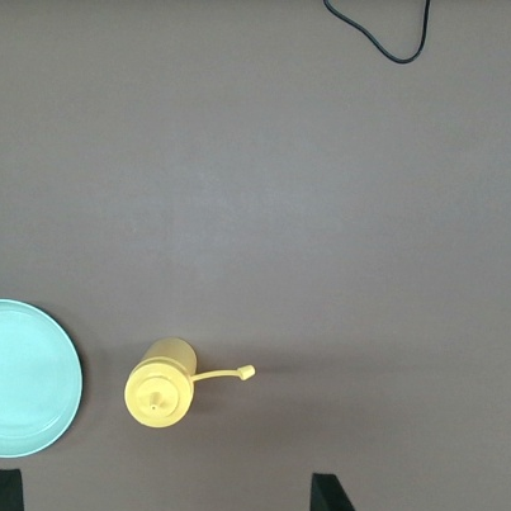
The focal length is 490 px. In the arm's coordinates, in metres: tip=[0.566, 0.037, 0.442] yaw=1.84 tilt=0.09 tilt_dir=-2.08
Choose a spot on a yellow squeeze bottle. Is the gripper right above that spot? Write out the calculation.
Yellow squeeze bottle: pixel (159, 389)
Where the gripper would land: (214, 335)
Offset right in the image ≈ -0.044 m
Offset up in the image ≈ -0.028 m
Image right, in the arm's axes = (cos(yaw), sin(yaw)) = (cos(1.84), sin(1.84)) = (-0.266, 0.964)
Image up, in the arm's axes = (-sin(yaw), cos(yaw)) = (-0.964, -0.266)
Move = offset right · image right + offset up · image up = -0.044 · (-0.266, 0.964) + (-0.028) · (-0.964, -0.266) = (0.039, -0.035) m
Goal = tip + move = (0.566, 0.037) + (0.039, -0.035) = (0.605, 0.002) m
Distance to move = √(0.039² + (-0.035)²) = 0.052 m
Lined up (within 0.02 m)? 0.052 ≥ 0.02, so no
